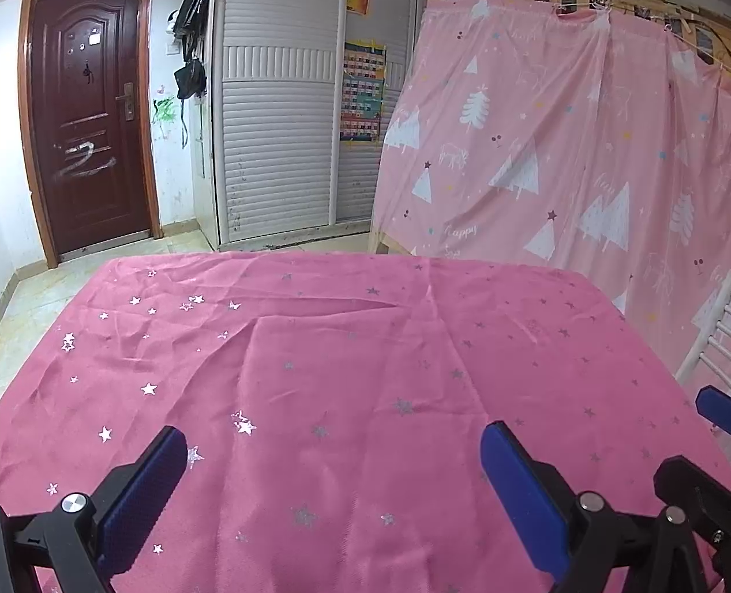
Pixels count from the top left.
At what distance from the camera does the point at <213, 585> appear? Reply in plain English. 0.09 m.
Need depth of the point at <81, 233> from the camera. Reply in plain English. Roughly 1.82 m from the viewpoint.
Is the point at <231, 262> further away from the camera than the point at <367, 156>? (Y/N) N
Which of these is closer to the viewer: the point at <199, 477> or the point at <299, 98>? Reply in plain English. Closer: the point at <199, 477>
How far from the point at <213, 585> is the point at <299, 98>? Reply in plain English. I get 2.08 m.
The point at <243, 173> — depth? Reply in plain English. Close to 1.79 m.
